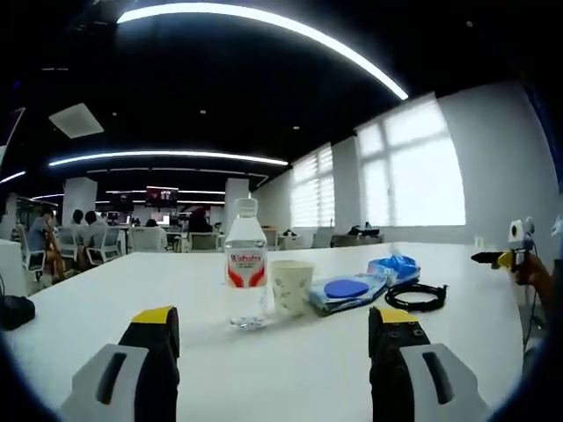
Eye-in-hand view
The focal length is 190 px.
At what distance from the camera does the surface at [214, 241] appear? 103.5 inches
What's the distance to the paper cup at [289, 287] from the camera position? 10.5 inches
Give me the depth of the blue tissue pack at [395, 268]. 15.1 inches
